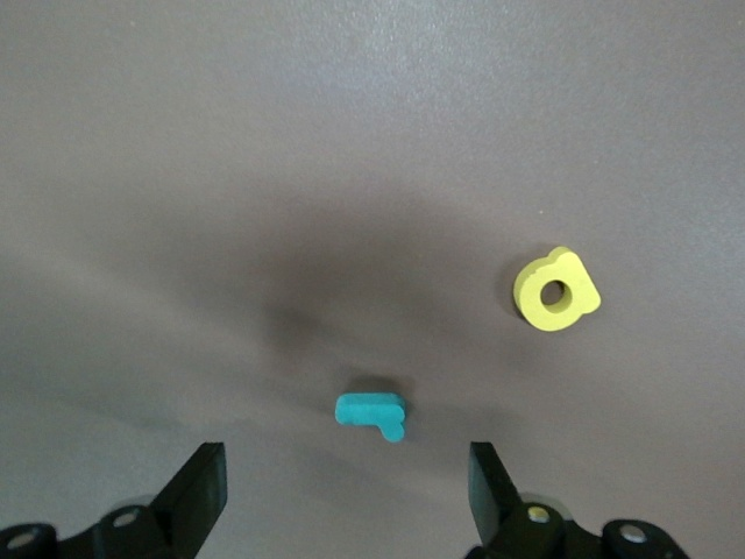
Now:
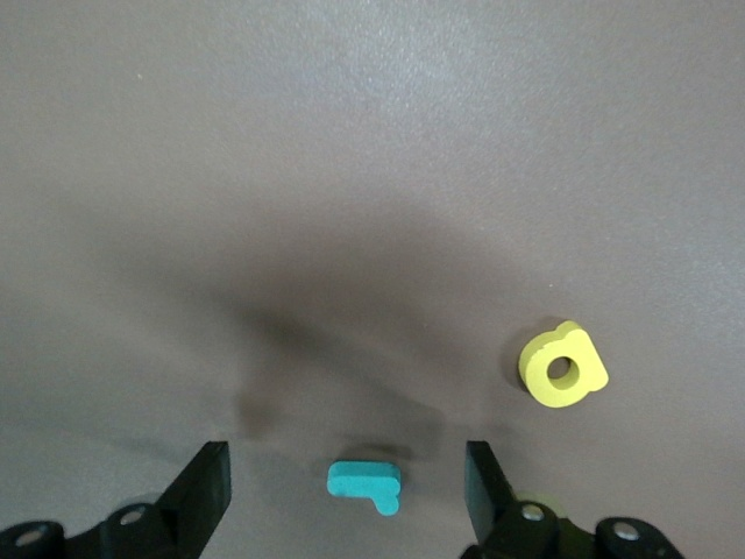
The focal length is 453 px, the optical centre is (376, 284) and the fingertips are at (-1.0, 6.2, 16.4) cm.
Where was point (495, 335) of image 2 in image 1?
[489, 265]
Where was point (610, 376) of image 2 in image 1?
[603, 299]
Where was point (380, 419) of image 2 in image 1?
[382, 351]
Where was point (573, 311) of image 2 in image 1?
[564, 236]
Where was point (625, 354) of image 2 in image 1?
[617, 276]
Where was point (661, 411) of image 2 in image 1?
[655, 332]
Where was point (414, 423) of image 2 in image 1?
[416, 354]
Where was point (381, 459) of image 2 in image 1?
[386, 390]
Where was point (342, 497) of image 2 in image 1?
[350, 425]
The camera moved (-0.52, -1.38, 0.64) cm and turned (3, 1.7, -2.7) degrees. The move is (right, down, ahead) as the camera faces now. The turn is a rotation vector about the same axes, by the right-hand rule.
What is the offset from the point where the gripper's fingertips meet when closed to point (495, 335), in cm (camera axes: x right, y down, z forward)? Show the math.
Match in image 1: (489, 265)
Lens distortion: small
Without the rotation = (489, 265) rotated by (-3, -1.7, 2.7) degrees = (475, 294)
Parallax in y = 294 - 335 = -41 px
Pixels from centre = 294 - 284 = 10 px
Depth = (focal length * move down - pixels from centre * move ahead) / parallax = (453 * (-1.38) - 10 * 0.64) / (-41) = (-625.14 - 6.4) / (-41) = -631.54 / (-41) = 15.4 cm
Right of the camera = (x - centre x) * depth / focal length = (495 - 376) * 15.4 / 453 = 4.0 cm
Down from the camera = (y - centre y) * depth / focal length = (335 - 284) * 15.4 / 453 = 1.7 cm
Offset = (right, down, depth) - fingertips = (4.0, 1.7, 15.4) - (-1.0, 6.2, 16.4) = (5.0, -4.5, -1.0) cm
Would the fingertips close on that exact spot? no
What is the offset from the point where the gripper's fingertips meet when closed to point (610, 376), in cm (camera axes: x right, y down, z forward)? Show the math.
Match in image 1: (603, 299)
Lens distortion: small
Without the rotation = (603, 299) rotated by (-3, -1.7, 2.7) degrees = (586, 333)
Parallax in y = 333 - 376 = -43 px
Pixels from centre = 333 - 284 = 49 px
Depth = (focal length * move down - pixels from centre * move ahead) / parallax = (453 * (-1.38) - 49 * 0.64) / (-43) = (-625.14 - 31.36) / (-43) = -656.5 / (-43) = 15.3 cm
Right of the camera = (x - centre x) * depth / focal length = (610 - 376) * 15.3 / 453 = 7.9 cm
Down from the camera = (y - centre y) * depth / focal length = (376 - 284) * 15.3 / 453 = 3.1 cm
Offset = (right, down, depth) - fingertips = (7.9, 3.1, 15.3) - (-1.0, 6.2, 16.4) = (8.9, -3.1, -1.1) cm
Would the fingertips close on that exact spot? no
